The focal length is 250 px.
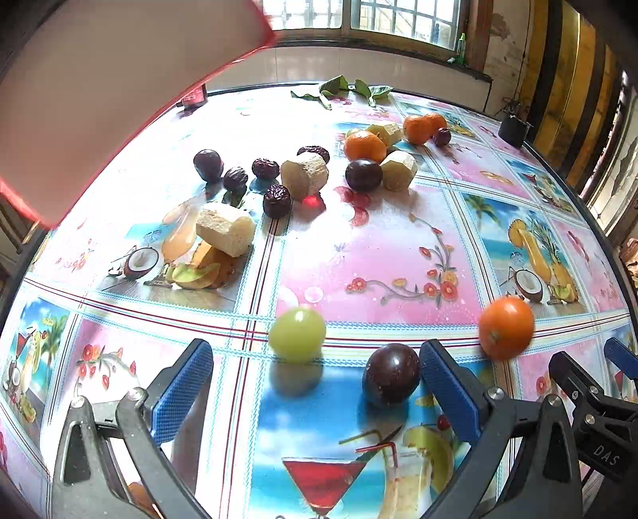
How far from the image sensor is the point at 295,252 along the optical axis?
0.484 feet

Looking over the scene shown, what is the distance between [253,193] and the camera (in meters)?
0.184

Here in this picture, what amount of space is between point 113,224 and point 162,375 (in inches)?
7.22

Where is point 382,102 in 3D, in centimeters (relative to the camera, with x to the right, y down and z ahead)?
(12.0, -30.3, 35.7)

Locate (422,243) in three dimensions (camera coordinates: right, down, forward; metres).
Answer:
(0.071, -0.018, 0.154)

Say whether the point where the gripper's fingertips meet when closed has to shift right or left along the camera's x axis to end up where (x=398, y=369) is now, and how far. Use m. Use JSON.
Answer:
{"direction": "right", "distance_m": 0.032}

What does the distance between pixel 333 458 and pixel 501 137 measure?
21.67 inches

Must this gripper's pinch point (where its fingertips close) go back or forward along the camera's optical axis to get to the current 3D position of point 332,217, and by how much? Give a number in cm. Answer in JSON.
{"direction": "forward", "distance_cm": 3.5}

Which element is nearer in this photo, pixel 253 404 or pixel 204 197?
pixel 253 404

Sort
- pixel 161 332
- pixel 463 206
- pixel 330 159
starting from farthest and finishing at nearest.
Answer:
pixel 330 159
pixel 463 206
pixel 161 332

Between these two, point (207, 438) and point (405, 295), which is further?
point (405, 295)

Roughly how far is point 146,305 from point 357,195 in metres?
0.167

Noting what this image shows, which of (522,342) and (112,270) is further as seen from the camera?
(112,270)

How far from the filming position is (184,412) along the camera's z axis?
73 millimetres

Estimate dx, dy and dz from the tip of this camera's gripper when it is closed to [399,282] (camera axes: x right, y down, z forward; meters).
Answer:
(0.048, -0.027, 0.005)

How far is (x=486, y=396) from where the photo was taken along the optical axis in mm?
60

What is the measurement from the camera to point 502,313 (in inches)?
3.79

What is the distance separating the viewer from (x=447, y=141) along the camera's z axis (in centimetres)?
24.4

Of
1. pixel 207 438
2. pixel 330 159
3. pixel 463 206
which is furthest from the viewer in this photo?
pixel 330 159

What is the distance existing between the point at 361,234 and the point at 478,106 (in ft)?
4.673

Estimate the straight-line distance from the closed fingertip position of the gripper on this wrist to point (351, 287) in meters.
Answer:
0.032

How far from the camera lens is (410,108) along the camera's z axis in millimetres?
348

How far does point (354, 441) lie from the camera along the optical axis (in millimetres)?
87

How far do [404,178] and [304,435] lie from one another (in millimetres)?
180

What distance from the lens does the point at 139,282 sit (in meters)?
0.135

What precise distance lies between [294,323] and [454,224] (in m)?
0.145

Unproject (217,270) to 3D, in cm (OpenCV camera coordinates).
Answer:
(-6.0, 0.0, 14.1)
